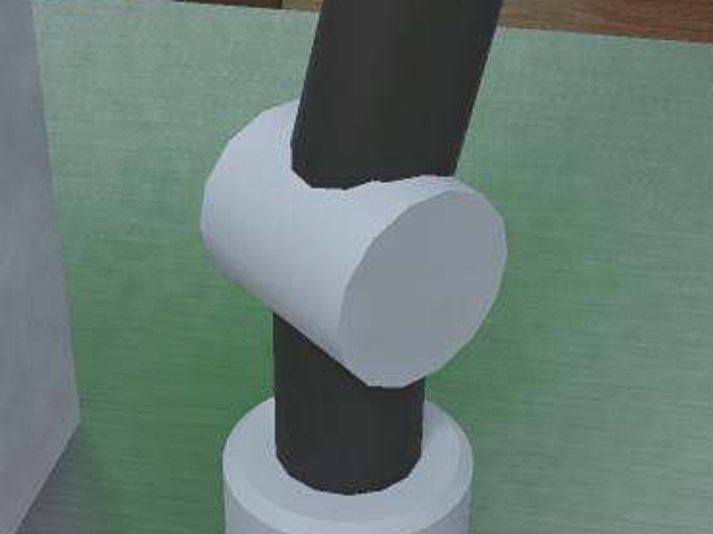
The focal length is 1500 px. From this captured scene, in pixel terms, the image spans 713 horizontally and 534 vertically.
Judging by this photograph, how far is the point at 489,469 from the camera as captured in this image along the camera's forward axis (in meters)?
0.47

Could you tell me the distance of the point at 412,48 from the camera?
1.126ft

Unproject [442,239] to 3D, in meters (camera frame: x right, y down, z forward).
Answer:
(0.021, -0.007, 0.360)

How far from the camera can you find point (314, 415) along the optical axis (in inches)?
15.41

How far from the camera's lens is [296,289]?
1.182 feet

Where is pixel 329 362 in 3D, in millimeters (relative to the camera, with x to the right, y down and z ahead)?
(-7, 24, 380)

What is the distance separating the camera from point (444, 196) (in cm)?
35.3

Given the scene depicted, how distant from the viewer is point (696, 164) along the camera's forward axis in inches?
24.94

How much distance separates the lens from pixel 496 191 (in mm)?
612

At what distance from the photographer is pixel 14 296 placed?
0.42 metres

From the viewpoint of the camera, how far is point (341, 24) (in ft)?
1.15

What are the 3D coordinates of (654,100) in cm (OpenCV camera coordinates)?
(13.5, -7.5, 68.2)
